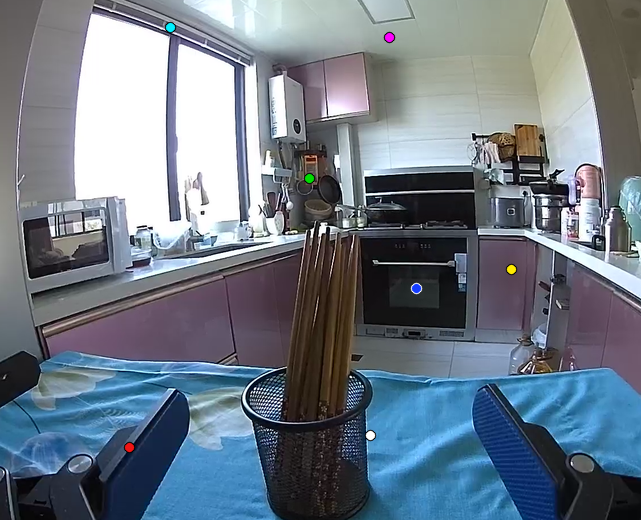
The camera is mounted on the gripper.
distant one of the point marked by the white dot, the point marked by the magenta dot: The point marked by the magenta dot.
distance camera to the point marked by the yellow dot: 2.08 metres.
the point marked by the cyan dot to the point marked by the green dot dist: 1.71 metres.
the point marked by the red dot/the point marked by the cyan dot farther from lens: The point marked by the cyan dot.
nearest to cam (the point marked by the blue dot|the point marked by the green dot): The point marked by the blue dot.
